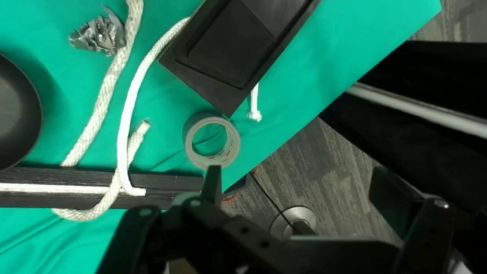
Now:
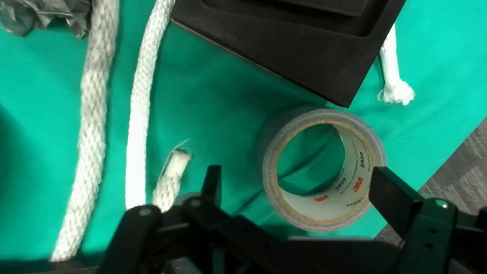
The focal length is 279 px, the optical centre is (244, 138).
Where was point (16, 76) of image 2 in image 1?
[68, 67]
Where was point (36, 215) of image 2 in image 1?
[57, 140]
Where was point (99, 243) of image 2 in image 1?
[89, 161]
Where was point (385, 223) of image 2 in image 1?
[241, 177]
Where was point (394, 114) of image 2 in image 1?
[252, 125]
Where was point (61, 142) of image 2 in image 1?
[83, 105]
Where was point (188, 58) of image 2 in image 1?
[160, 78]
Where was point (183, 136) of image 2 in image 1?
[148, 115]
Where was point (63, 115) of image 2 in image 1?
[88, 91]
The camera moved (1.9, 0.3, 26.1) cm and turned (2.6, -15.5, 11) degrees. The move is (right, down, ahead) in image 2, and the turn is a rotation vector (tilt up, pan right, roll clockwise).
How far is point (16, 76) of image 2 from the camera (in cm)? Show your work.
Same point in image 1: (68, 67)
Lens distortion: small
With the camera's turn undone = (68, 67) rotated by (-2.6, 15.5, -11) degrees = (153, 112)
Shift in x = 153 - 16 = 137 px
Pixels from centre = 153 - 244 = -91 px
Depth = (focal length * move right - pixels from centre * move ahead) / shift = (279 * 1.9 - (-91) * 26.1) / 137 = (530.1 - (-2375.1)) / 137 = 2905.2 / 137 = 21.2 cm
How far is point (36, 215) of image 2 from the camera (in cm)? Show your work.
Same point in image 1: (57, 140)
Lens distortion: small
With the camera's turn undone = (57, 140) rotated by (-2.6, 15.5, -11) degrees = (155, 176)
Shift in x = 155 - 36 = 119 px
Pixels from centre = 155 - 244 = -89 px
Depth = (focal length * move right - pixels from centre * move ahead) / shift = (279 * 1.9 - (-89) * 26.1) / 119 = (530.1 - (-2322.9)) / 119 = 2853 / 119 = 24.0 cm
